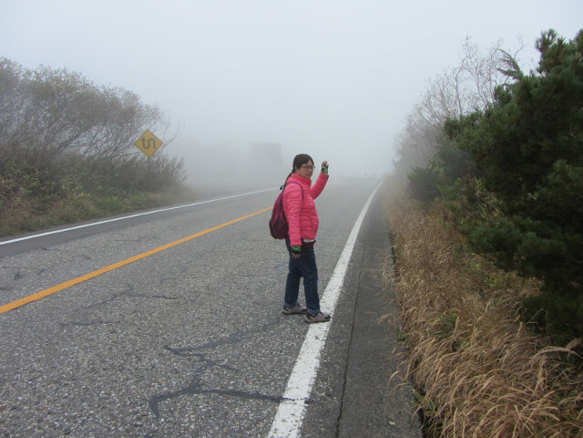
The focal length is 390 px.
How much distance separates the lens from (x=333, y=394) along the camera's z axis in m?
2.42

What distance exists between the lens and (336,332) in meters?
3.31

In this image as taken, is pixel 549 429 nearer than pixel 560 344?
Yes

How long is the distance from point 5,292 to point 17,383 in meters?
2.08

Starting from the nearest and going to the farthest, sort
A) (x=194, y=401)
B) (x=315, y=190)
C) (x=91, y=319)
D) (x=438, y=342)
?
(x=194, y=401)
(x=438, y=342)
(x=91, y=319)
(x=315, y=190)

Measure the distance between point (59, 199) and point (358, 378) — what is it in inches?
374

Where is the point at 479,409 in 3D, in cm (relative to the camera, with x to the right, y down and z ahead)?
(100, 101, 206)

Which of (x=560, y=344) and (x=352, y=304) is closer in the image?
(x=560, y=344)

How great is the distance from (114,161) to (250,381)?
12.4m

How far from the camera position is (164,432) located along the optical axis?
206 cm

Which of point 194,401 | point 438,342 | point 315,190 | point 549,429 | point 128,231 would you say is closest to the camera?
point 549,429

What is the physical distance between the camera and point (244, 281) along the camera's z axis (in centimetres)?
464

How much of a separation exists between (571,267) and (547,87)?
111 centimetres

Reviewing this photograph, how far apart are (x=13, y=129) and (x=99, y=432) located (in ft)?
37.7

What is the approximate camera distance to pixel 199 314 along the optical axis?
360cm

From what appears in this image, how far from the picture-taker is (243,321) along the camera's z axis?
3.49 m

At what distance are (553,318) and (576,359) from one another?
10.3 inches

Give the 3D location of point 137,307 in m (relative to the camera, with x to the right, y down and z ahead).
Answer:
(-1.48, 0.85, 3.73)

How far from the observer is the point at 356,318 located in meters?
3.60

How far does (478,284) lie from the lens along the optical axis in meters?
4.03

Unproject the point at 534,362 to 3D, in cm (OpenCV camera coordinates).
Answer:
(150, 89, 239)

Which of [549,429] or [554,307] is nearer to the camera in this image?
[549,429]

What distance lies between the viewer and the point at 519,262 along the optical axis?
257cm
